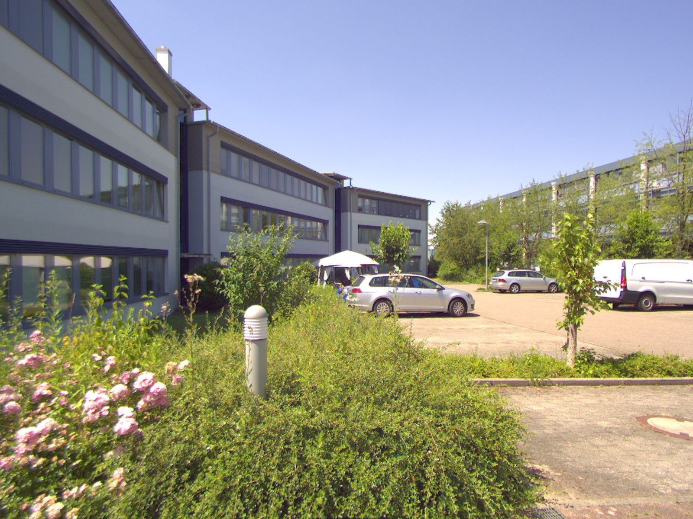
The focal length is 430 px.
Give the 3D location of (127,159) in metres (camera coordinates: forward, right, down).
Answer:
(15.97, -8.18, -3.58)

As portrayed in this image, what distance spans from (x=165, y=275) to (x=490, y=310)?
46.9 ft

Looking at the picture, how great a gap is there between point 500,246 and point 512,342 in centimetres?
2104

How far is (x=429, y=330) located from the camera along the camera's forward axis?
34.8 feet

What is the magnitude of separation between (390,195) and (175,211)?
110 feet

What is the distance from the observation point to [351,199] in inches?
1812

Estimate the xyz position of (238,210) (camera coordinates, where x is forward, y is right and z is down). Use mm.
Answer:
(27815, -6991, -3057)

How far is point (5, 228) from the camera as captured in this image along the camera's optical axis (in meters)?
9.42

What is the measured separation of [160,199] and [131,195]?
142 cm

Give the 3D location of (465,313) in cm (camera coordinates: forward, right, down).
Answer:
(1462, 408, 180)

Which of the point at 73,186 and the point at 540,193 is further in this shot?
the point at 540,193

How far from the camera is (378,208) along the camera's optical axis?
4968 cm

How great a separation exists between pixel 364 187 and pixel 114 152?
113 feet

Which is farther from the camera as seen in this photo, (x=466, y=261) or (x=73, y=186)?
(x=466, y=261)

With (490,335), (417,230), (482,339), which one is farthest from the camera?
(417,230)

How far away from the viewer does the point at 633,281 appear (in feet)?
51.4

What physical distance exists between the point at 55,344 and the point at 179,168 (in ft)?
49.0

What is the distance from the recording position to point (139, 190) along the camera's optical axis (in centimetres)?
1724

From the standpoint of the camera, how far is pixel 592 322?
1210cm

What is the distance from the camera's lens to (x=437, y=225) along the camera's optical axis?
1831 inches

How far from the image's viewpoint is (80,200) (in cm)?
1253

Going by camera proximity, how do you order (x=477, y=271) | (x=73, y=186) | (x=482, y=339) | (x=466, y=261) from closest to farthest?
1. (x=482, y=339)
2. (x=73, y=186)
3. (x=477, y=271)
4. (x=466, y=261)

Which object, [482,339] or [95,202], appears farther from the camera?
[95,202]
